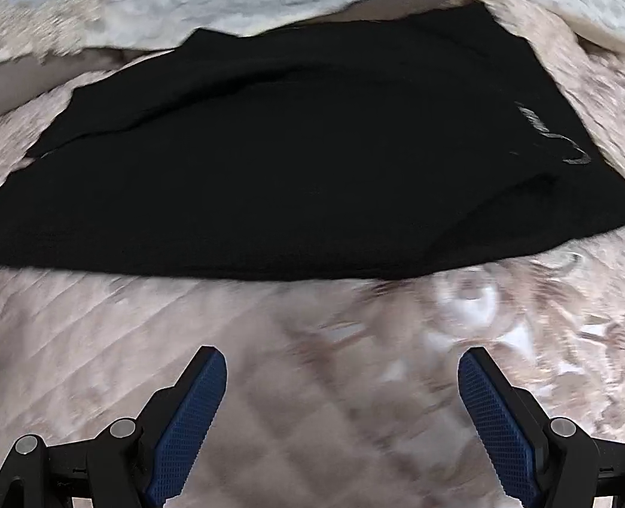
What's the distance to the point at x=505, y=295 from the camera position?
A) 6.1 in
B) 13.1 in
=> A)
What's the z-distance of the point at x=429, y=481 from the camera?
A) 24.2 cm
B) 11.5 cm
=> B)
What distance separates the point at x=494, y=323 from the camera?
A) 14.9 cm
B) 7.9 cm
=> A)
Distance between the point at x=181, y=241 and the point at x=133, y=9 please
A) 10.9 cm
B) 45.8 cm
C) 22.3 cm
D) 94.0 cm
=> B)
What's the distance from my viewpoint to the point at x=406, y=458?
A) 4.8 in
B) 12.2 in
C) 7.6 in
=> A)
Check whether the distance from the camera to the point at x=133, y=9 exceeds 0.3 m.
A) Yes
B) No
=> A)
